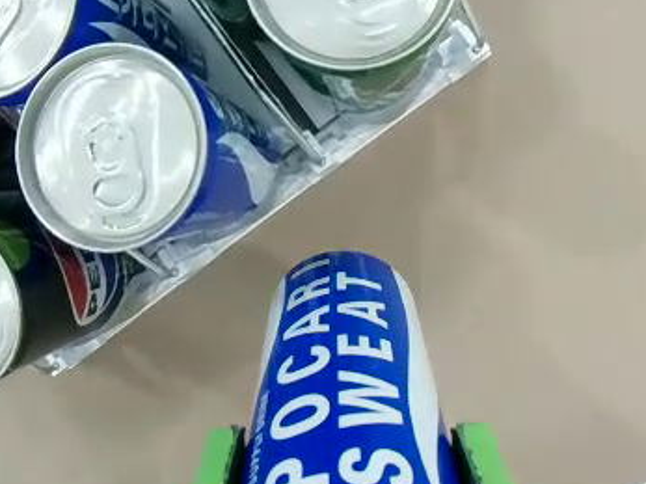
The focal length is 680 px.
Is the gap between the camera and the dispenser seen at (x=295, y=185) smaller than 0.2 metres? No
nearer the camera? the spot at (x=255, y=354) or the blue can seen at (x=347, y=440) The blue can seen at (x=347, y=440)
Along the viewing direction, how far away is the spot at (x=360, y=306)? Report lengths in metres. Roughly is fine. Approx. 0.18 metres
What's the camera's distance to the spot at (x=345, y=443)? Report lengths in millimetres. Approx. 123 millimetres
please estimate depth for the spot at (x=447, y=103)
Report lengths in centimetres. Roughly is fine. Approx. 29 centimetres
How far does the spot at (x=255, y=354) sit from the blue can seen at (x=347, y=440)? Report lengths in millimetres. Approx. 190 millimetres
